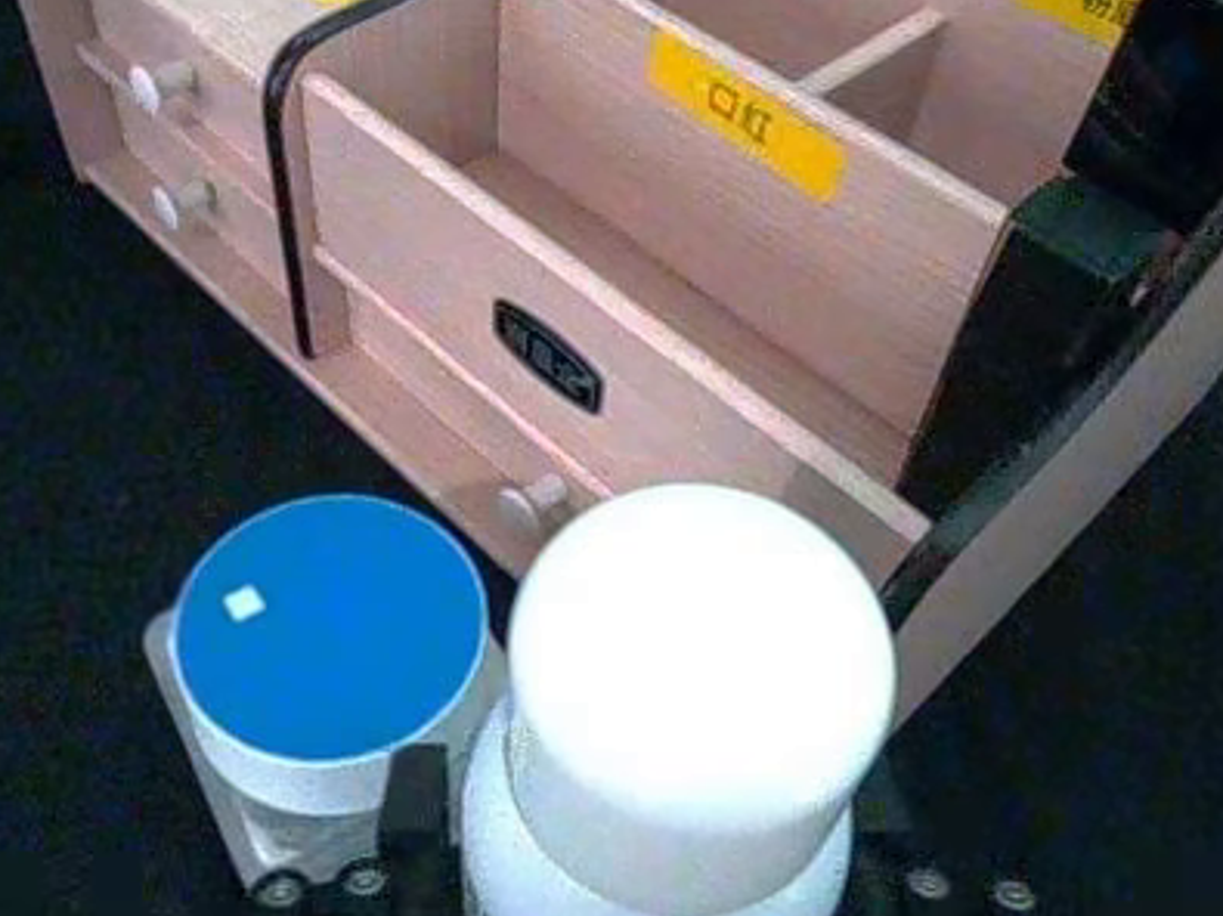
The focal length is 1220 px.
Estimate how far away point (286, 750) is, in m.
0.193
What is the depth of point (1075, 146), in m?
0.220
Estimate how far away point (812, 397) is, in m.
0.267
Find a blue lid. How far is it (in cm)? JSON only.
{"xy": [329, 623], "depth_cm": 21.0}
